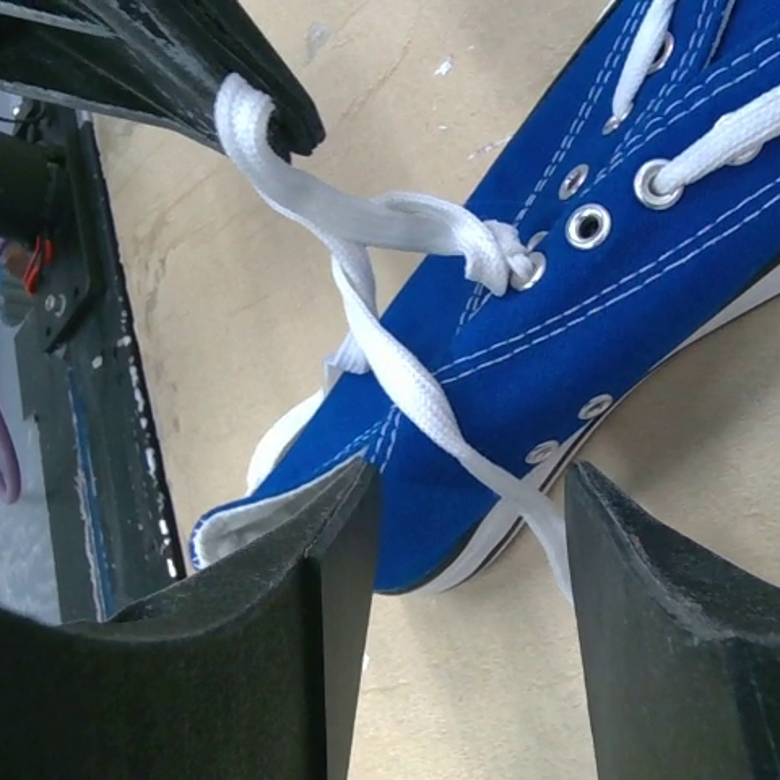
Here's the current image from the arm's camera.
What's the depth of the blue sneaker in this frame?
It's 5 inches away.

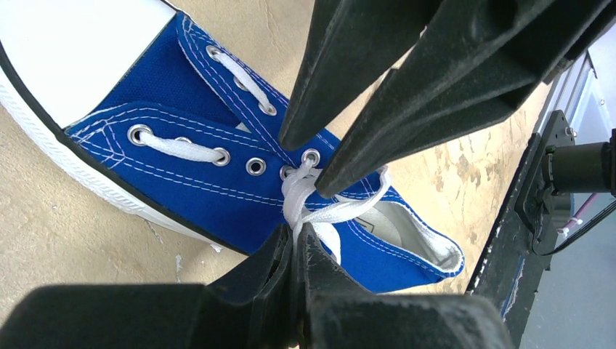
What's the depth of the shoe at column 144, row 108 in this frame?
It's 5 inches away.

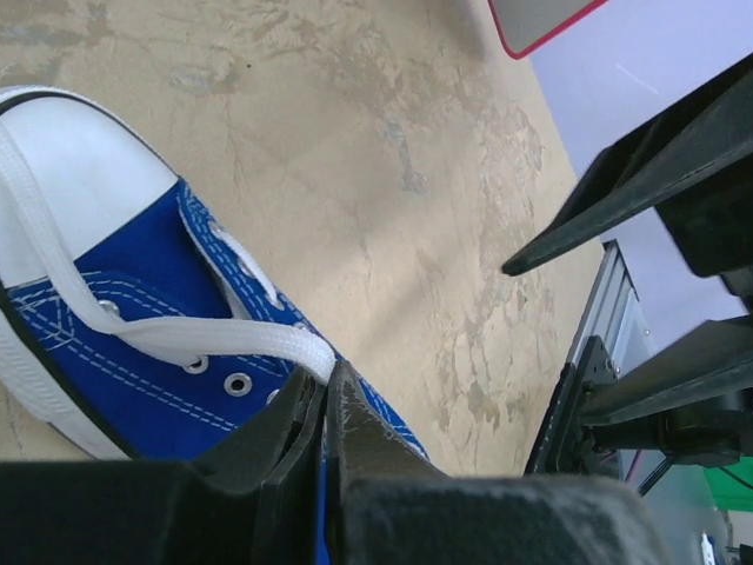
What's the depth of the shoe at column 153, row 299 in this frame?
It's 7 inches away.

